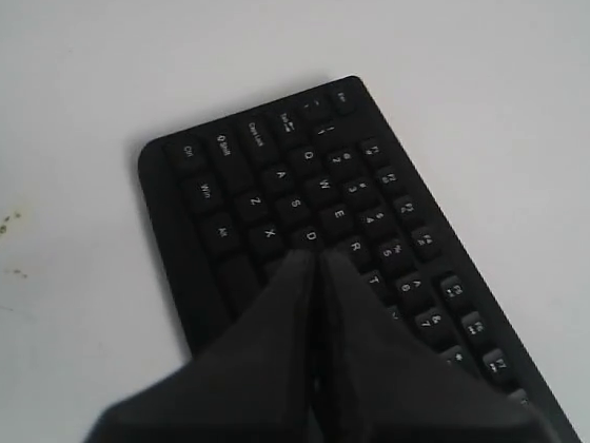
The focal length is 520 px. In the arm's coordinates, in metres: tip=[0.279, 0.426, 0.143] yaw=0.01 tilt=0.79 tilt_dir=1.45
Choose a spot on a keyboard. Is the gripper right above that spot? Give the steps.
Keyboard: at (237, 179)
Where the gripper would land: (266, 362)
Gap right in the image ≈ -0.020 m
Gap up in the image ≈ 0.088 m
Image right, in the arm's axes = (cos(yaw), sin(yaw)) = (cos(0.01), sin(0.01)) = (1.000, 0.010)
Image up, in the arm's axes = (-sin(yaw), cos(yaw)) = (-0.010, 1.000)
Move = gap right × image right + gap up × image up = -0.020 × (1.000, 0.010) + 0.088 × (-0.010, 1.000) = (-0.021, 0.088) m
New position = tip + move = (0.279, 0.426) + (-0.021, 0.088) = (0.258, 0.514) m
Length of the move = √((-0.021)² + 0.088²) = 0.090 m
Lined up (within 0.02 m)? 0.090 ≥ 0.02, so no
